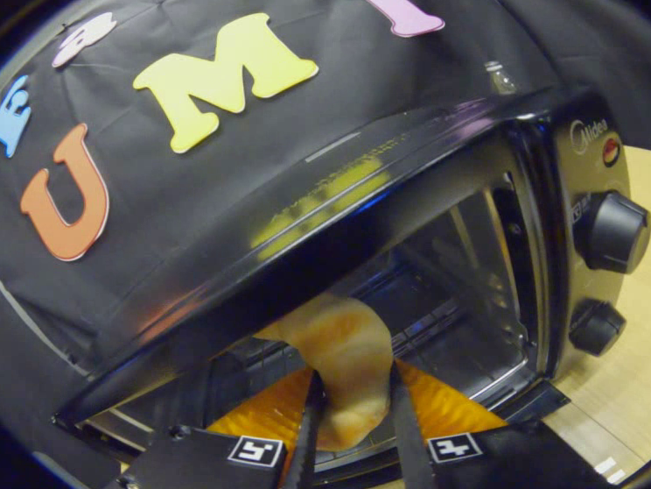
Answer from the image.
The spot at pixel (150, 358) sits 0.079 meters from the camera.
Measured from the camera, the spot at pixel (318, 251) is 0.072 meters away.
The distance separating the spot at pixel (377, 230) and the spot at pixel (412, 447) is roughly 0.080 meters.
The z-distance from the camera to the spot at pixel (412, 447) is 0.064 meters.
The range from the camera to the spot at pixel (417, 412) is 0.086 meters.
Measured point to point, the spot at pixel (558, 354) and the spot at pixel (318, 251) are 0.163 meters apart.
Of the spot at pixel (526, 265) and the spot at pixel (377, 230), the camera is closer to the spot at pixel (377, 230).
